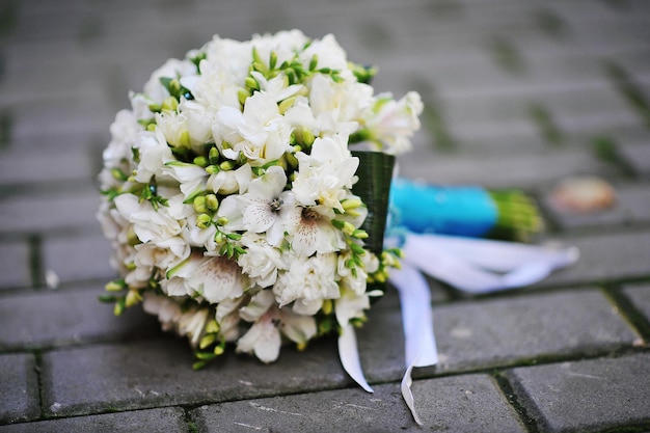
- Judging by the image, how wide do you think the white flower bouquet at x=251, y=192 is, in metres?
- 0.223 m.
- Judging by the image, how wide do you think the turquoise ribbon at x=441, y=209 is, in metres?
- 0.036 m.
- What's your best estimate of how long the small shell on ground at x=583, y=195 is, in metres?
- 0.055 m.
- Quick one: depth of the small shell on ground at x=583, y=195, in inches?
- 37.9 in.
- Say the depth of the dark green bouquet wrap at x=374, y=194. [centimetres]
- 73.7 cm.
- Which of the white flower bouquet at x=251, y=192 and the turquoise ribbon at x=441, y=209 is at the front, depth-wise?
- The white flower bouquet.
